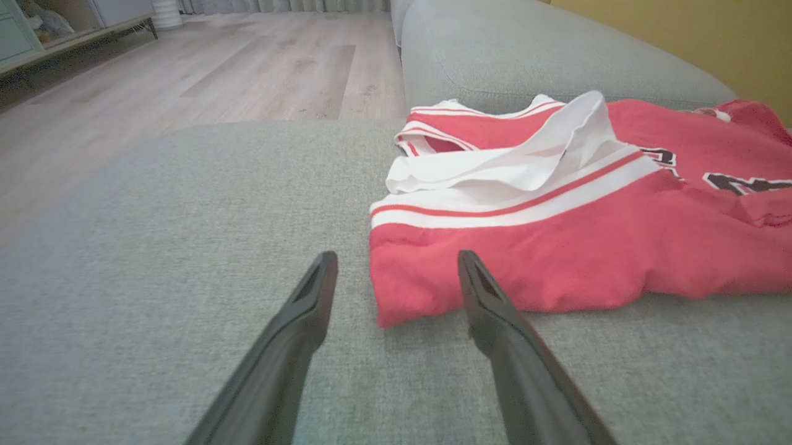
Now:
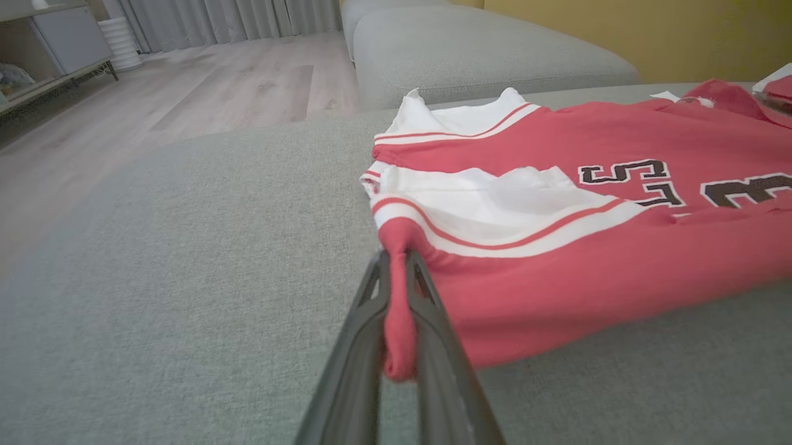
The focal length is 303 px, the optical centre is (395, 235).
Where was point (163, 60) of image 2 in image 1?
[204, 23]
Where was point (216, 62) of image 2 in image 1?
[257, 31]
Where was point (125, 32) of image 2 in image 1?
out of view
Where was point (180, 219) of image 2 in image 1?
[174, 265]
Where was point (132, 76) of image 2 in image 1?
[172, 36]
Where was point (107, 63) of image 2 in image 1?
[148, 20]
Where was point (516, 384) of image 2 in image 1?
out of view
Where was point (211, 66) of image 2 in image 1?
[251, 35]
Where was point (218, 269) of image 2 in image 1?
[214, 388]
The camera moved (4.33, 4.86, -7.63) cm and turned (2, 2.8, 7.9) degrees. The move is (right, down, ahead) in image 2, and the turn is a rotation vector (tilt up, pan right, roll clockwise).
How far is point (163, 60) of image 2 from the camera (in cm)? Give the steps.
Same point in image 1: (204, 23)
Lens distortion: too large to triangulate
Depth ≈ 254.4 cm
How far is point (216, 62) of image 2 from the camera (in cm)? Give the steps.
Same point in image 1: (257, 31)
Lens distortion: small
With the camera's turn undone = (257, 31) rotated by (-2, -2.8, -7.9) degrees = (216, 63)
Disparity in y = 63 − 62 = 1 px, too small to triangulate
Depth ≈ 230.1 cm
